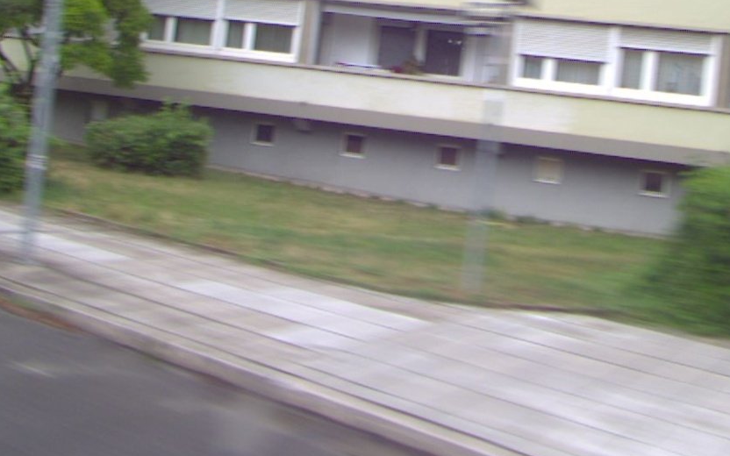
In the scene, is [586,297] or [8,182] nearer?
[586,297]

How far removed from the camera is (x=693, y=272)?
8280mm

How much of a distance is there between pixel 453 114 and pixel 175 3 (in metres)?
7.60

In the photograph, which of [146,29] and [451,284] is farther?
[146,29]

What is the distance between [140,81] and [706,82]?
1192 centimetres

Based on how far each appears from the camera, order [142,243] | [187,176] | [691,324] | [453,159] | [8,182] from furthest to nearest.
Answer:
[453,159] → [187,176] → [8,182] → [142,243] → [691,324]

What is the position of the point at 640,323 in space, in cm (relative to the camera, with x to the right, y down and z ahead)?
(257, 85, 802)

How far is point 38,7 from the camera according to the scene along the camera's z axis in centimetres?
1999

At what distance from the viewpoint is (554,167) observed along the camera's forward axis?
64.2ft

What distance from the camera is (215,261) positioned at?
871cm

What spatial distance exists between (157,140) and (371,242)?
23.7 feet

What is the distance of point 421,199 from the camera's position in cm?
2039

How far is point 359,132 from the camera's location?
819 inches

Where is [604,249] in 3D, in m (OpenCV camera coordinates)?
(3.76, 0.32, 13.43)

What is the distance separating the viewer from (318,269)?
28.3 feet

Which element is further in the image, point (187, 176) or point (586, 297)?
point (187, 176)

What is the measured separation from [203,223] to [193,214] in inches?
37.8

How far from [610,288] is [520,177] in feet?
36.1

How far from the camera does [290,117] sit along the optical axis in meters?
21.3

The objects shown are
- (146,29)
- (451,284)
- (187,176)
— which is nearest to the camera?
(451,284)

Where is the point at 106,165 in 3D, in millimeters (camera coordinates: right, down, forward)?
(-4915, -1186, 16865)

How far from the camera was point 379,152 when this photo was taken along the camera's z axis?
2066cm

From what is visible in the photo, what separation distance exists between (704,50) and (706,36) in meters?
0.29
